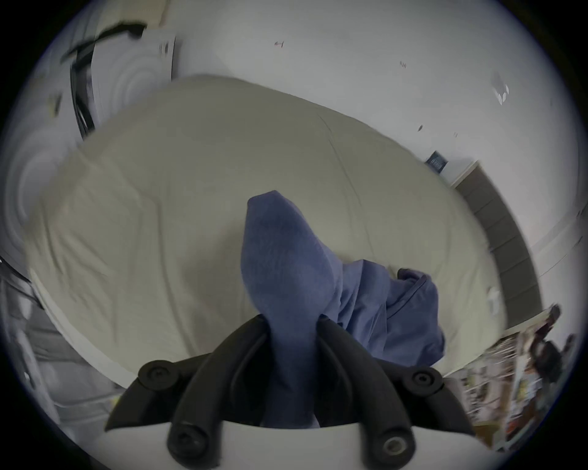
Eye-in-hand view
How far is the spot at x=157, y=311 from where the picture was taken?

0.158 m.

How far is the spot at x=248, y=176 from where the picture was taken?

0.307 m.

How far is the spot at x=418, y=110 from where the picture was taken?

0.692 m.

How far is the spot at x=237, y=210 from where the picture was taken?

0.265 m.

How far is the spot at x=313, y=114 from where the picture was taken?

0.603 m.

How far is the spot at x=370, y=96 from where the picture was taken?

0.716 m.

